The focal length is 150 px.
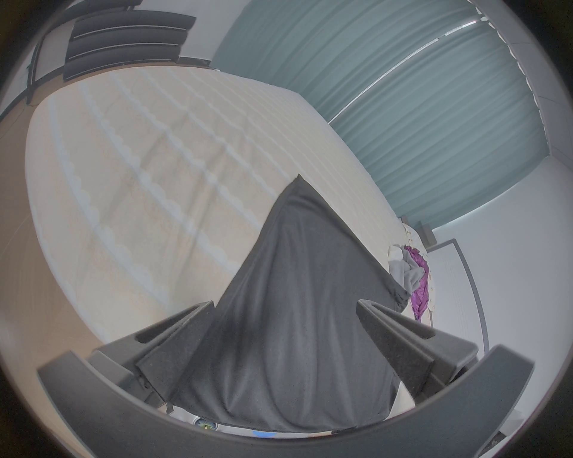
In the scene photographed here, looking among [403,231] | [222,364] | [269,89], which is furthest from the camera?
[403,231]

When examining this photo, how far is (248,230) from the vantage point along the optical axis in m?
0.220

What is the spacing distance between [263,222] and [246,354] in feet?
0.596

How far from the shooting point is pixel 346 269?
322 millimetres

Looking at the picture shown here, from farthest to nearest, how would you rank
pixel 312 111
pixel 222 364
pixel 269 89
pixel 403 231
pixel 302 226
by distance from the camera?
pixel 403 231, pixel 312 111, pixel 269 89, pixel 302 226, pixel 222 364

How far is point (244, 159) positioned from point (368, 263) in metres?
0.407

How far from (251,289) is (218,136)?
27.5 cm

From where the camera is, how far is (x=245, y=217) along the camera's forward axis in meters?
0.225

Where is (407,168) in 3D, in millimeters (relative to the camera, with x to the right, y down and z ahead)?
(1216, -614, 1244)

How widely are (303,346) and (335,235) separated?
0.234m

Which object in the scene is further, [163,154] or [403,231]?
[403,231]

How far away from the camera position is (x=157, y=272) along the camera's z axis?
0.412ft

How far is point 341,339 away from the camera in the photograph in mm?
233

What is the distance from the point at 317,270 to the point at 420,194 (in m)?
1.822

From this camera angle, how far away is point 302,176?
383 millimetres

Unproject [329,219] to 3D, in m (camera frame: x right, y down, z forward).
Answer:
(0.098, -0.024, 0.350)

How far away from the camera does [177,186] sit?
0.565ft

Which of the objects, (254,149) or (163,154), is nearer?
(163,154)

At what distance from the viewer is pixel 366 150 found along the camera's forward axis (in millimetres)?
1325

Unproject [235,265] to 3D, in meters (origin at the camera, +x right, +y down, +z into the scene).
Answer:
(-0.063, 0.045, 0.187)

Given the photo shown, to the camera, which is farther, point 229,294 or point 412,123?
point 412,123

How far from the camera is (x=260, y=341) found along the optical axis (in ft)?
0.511

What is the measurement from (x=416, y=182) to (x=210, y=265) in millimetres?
1902
